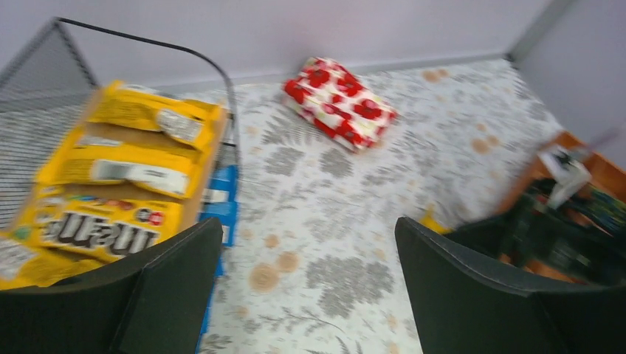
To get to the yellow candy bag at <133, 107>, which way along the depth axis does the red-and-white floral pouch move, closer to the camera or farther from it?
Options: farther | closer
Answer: closer
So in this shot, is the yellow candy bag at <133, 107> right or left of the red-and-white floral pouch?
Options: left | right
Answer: left
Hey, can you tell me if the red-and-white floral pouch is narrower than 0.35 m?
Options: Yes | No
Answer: Yes
